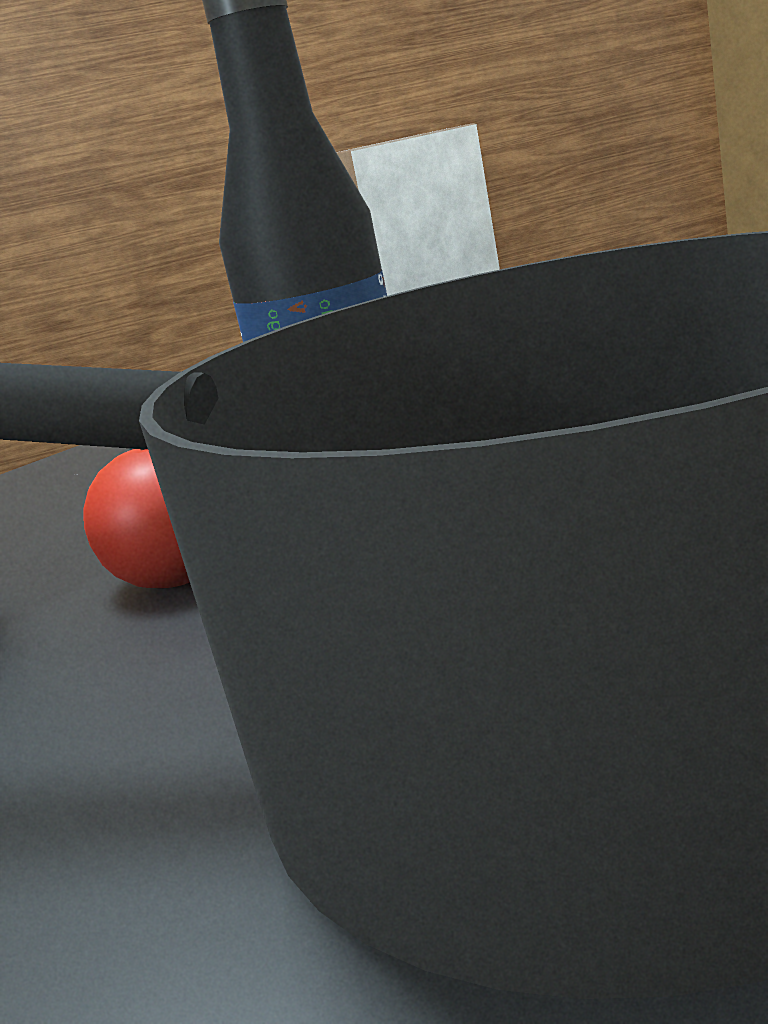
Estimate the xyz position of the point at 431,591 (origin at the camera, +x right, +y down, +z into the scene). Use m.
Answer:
(0.008, 0.013, 0.179)

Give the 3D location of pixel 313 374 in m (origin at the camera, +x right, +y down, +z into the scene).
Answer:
(-0.022, -0.043, 0.331)

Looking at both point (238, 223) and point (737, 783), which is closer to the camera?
point (737, 783)

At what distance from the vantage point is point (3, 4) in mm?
2464

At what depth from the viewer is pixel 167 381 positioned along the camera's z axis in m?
0.28

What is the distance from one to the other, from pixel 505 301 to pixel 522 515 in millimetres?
195

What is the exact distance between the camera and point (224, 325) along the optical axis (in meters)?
2.81

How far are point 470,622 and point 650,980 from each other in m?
0.08

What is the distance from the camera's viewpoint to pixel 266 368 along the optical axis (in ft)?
1.04

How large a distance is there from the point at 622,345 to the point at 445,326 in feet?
0.19

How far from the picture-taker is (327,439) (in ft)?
1.10

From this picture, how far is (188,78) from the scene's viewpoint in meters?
2.62

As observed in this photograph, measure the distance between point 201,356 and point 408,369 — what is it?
2540 mm

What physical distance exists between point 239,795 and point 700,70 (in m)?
3.18

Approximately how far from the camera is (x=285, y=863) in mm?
256

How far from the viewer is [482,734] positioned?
0.19 metres

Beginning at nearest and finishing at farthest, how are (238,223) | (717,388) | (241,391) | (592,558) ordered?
(592,558) → (241,391) → (717,388) → (238,223)

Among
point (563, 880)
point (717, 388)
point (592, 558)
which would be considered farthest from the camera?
point (717, 388)

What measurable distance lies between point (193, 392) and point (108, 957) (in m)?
0.14

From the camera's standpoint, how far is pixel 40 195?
8.511 ft

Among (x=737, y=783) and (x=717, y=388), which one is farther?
(x=717, y=388)

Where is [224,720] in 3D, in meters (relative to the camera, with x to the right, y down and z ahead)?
(-0.051, 0.067, 0.339)
